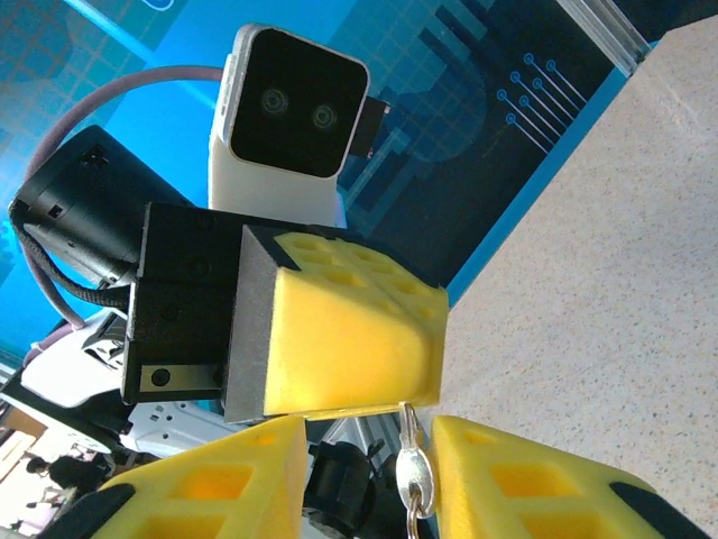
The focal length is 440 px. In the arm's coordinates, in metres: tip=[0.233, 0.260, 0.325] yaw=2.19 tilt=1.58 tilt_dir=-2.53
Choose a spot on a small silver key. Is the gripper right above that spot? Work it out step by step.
Small silver key: pixel (412, 477)
Where the gripper would land: (367, 437)
Gap right in the image ≈ 0.002 m
Gap up in the image ≈ -0.006 m
Image right, in the arm's axes = (cos(yaw), sin(yaw)) = (cos(2.19), sin(2.19)) = (-0.580, 0.814)
Image up, in the arm's axes = (-sin(yaw), cos(yaw)) = (-0.814, -0.580)
Move = gap right * image right + gap up * image up = 0.002 * (-0.580, 0.814) + (-0.006) * (-0.814, -0.580) = (0.004, 0.005) m
Target = tip + move = (0.233, 0.260) + (0.004, 0.005) = (0.237, 0.265) m
Length of the move = sqrt(0.004^2 + 0.005^2) = 0.006 m
Lined up (within 0.02 m)? 0.006 < 0.02, so yes
